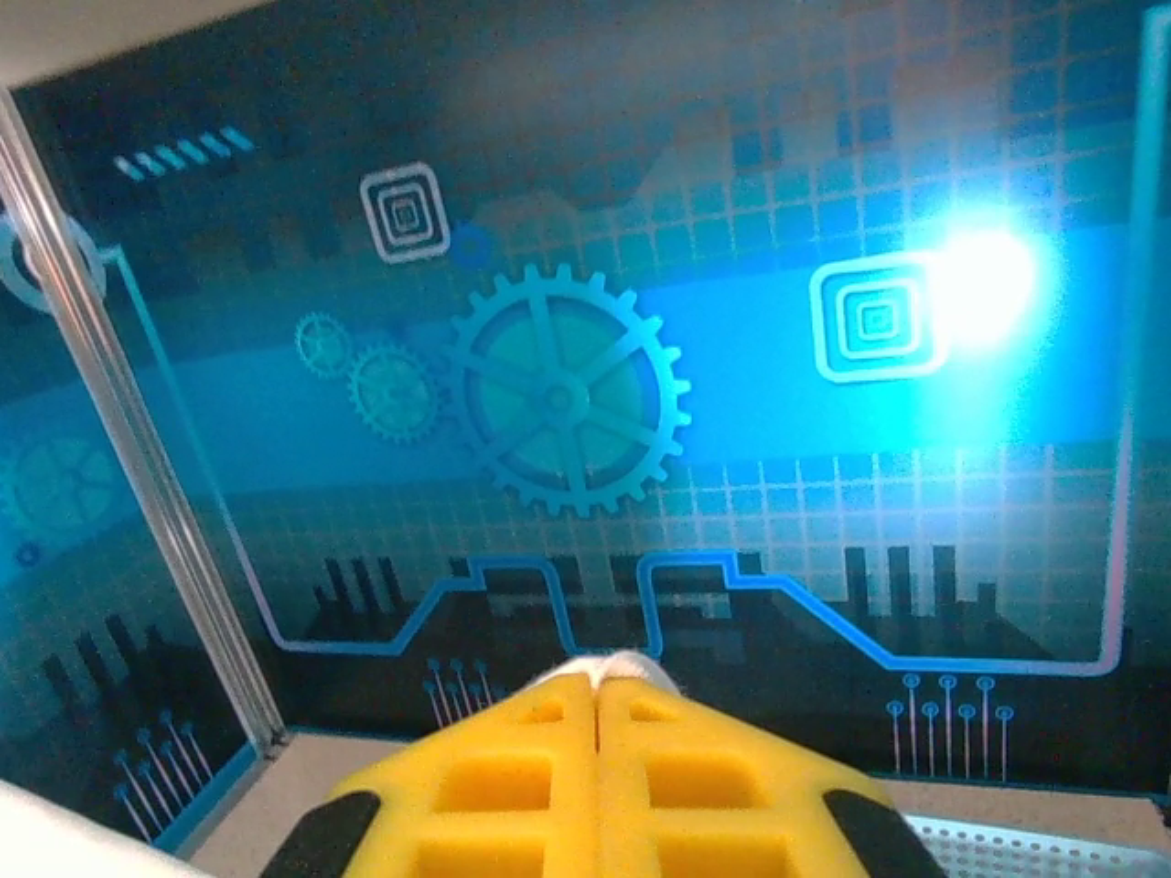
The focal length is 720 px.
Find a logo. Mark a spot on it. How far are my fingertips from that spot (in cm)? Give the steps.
Where the fingertips would meet: at (598, 712), depth ≈ 9.3 cm
Logo: at (399, 196), depth ≈ 74.4 cm
Ahead = object depth - fingertip depth = 74.4 - 9.3 = 65.1 cm
Right of the fingertips ≈ -19.8 cm
Down from the fingertips ≈ -29.5 cm
Straight-line distance = √(ahead² + right² + down²) = √(65.1² + (-19.8)² + (-29.5)²) = 74.2 cm
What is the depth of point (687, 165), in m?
0.653
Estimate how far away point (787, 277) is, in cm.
66.4
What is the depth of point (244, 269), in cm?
83.4
